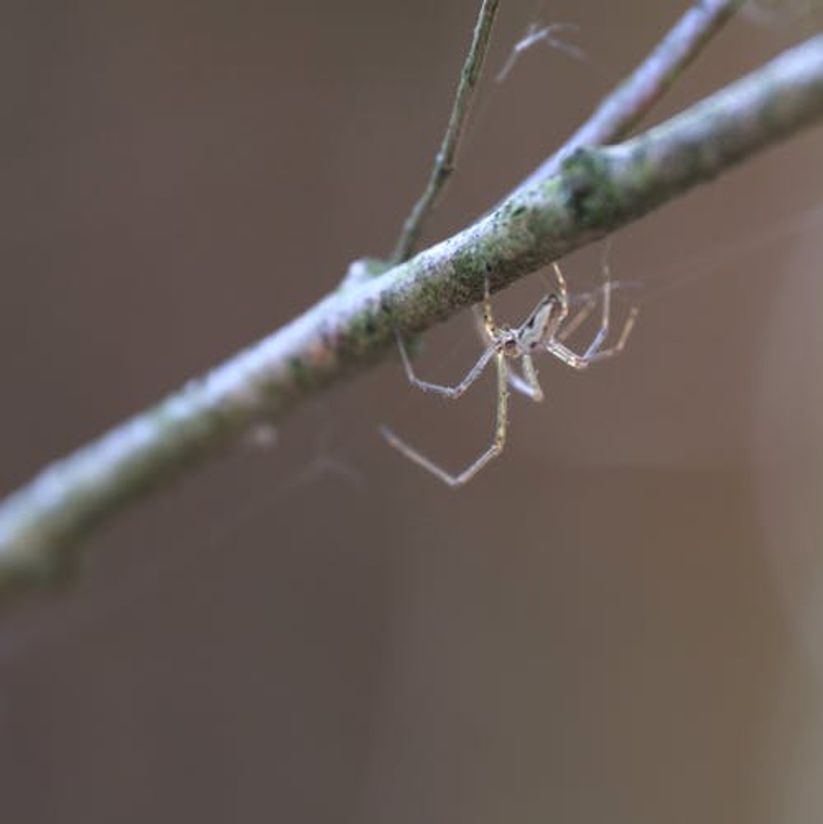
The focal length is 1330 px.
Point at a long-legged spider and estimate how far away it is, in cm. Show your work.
Position in the image: (520, 346)
Edges: (405, 454), (613, 287)
Span in the image = √((613 - 405)² + (454 - 287)²) = 267 px
Real span ≈ 1.8 cm
Distance from the camera = focal length · real span / span in the image = 1330 · 1.8 / 267 = 9.0 cm
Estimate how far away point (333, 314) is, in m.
0.069
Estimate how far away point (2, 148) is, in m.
0.117
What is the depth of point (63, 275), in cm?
12.3
